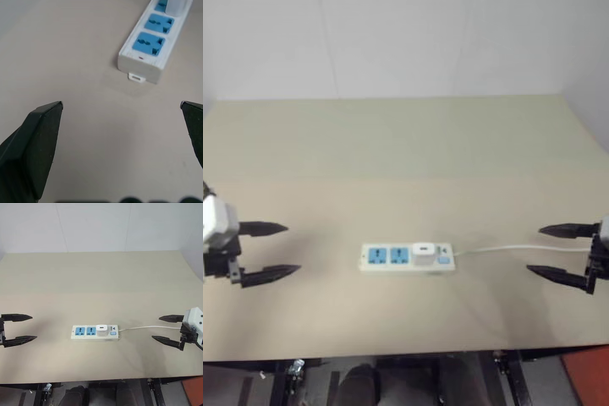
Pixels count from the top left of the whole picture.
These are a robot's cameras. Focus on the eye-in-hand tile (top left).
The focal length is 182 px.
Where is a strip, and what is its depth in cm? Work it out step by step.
Position in the image: (154, 39)
Edges: (138, 21), (177, 38)
Size in the image = √((177 − 138)² + (38 − 21)²) = 43 px
True size ≈ 5.5 cm
Distance from the camera = focal length × true size ÷ size in the image = 182 × 5.5 ÷ 43 = 23.3 cm
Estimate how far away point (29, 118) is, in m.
0.07
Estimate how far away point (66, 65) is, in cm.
25.1
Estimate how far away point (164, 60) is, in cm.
20.5
